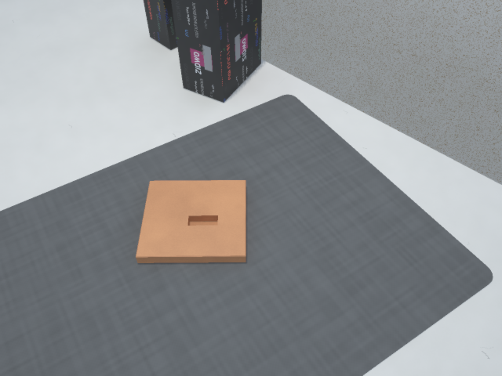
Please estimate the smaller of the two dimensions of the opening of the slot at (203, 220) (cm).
0.9 centimeters.
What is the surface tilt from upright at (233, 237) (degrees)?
90°.
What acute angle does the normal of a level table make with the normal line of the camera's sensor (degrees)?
41°.
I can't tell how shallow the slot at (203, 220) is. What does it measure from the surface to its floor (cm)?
0.7 centimeters.
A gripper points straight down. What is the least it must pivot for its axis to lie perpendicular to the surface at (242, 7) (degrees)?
90°.
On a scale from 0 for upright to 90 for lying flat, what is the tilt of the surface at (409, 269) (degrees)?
90°.
